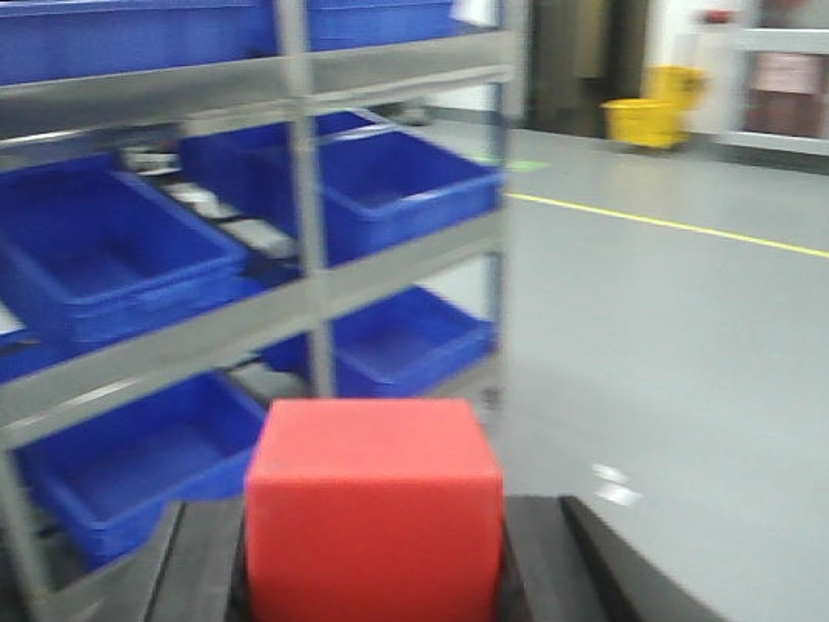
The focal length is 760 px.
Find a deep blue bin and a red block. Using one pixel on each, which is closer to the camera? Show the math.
Deep blue bin: pixel (402, 345), depth ≈ 195.5 cm
Red block: pixel (375, 496), depth ≈ 9.4 cm
Compare the depths: 9.4 < 195.5
Closer to the camera: red block
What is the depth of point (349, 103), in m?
1.310
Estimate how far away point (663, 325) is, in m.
2.669
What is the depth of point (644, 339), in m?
2.575
